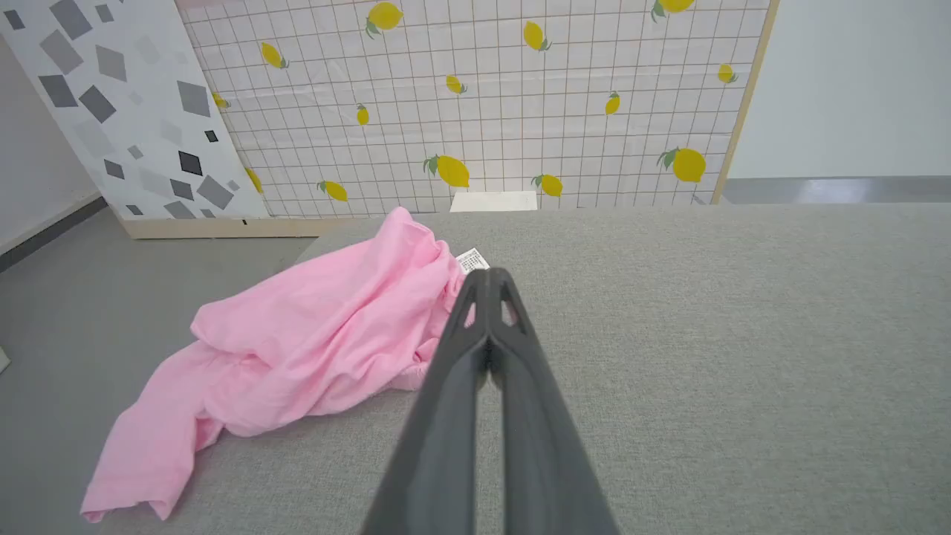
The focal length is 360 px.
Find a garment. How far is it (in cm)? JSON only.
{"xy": [322, 339], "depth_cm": 22.7}
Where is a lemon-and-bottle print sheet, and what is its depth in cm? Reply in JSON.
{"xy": [401, 102], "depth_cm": 86.0}
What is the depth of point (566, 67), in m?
0.78
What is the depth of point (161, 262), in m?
1.12
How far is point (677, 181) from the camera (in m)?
0.91
